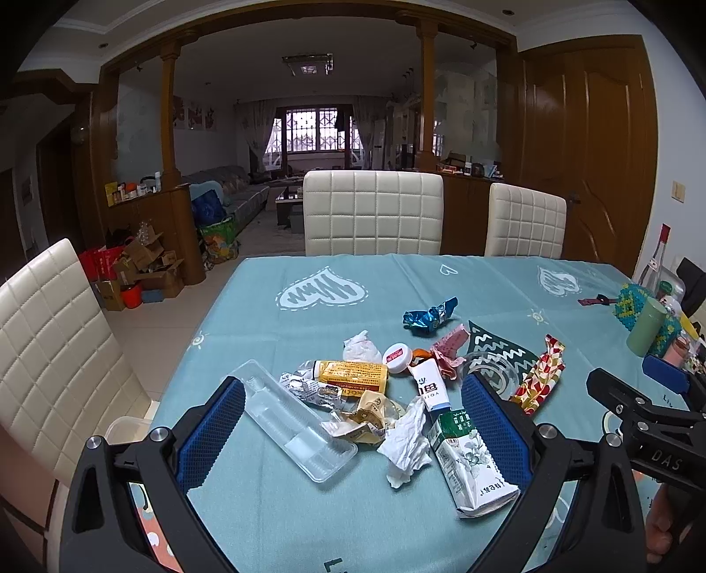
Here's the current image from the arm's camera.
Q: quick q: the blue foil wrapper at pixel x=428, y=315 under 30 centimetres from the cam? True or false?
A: False
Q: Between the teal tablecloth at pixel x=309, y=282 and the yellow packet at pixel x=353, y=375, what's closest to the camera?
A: The yellow packet
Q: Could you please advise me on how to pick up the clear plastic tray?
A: Grip it gently by its raised rim or sides, as squeezing too hard could bend or crack the thin plastic.
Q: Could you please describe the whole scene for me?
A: A dining table with a light blue cloth holds a pile of wrappers, crumpled tissues and empty packaging, with dark gripper jaws in the foreground. Cream padded chairs stand around the table. Behind it, a wood-trimmed opening leads to a living room with a sofa and a bright window.
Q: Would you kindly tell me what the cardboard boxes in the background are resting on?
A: The cardboard boxes are piled on the floor.
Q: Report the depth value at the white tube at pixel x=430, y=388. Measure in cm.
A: 27.1 centimetres
